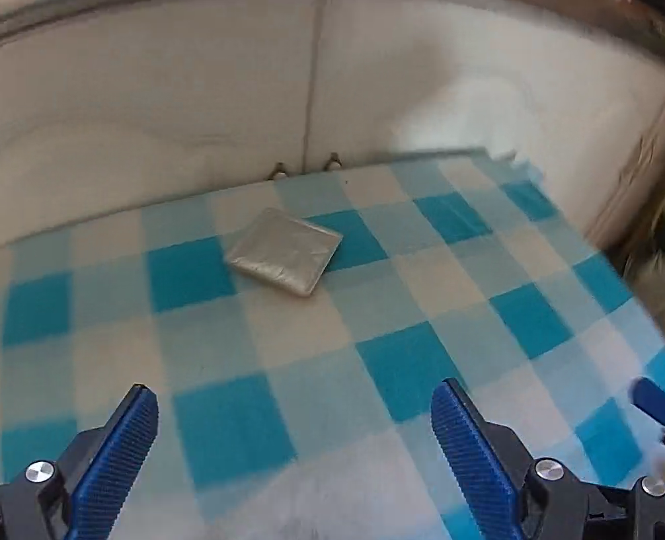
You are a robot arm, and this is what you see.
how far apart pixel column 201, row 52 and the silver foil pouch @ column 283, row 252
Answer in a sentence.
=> Taking depth into account, pixel column 201, row 52 and the silver foil pouch @ column 283, row 252 are 15.0 cm apart.
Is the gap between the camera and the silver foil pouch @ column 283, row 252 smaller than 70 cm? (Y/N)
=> Y
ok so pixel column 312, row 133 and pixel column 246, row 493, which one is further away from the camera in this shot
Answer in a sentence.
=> Between pixel column 312, row 133 and pixel column 246, row 493, the one lying at greater depth is pixel column 312, row 133.
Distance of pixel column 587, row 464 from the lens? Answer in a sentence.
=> In camera coordinates, pixel column 587, row 464 has a depth of 20.0 cm.
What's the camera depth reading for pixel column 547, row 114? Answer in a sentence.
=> Pixel column 547, row 114 is at a depth of 45.1 cm.
